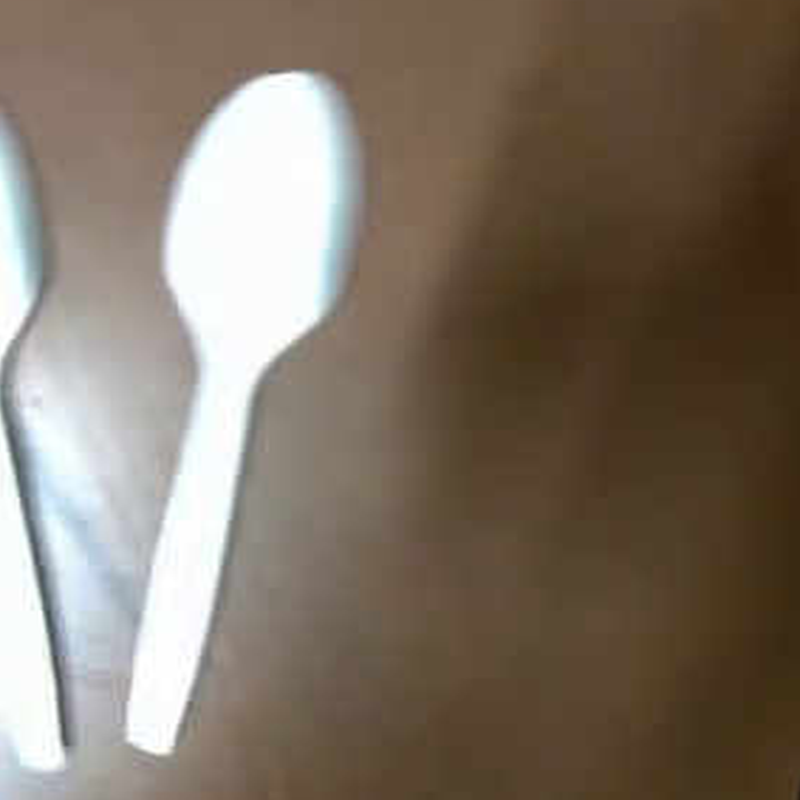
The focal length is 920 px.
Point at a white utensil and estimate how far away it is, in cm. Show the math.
Pixel: (261, 221)
Opposite edges: (175, 744), (286, 75)
Apparent size = √((286 - 175)² + (744 - 75)²) = 678 px
Actual size ≈ 16.8 cm
Distance from the camera = focal length · actual size / apparent size = 920 · 16.8 / 678 = 22.8 cm
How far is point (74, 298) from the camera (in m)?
0.215
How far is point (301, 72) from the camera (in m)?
0.205
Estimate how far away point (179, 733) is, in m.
0.242
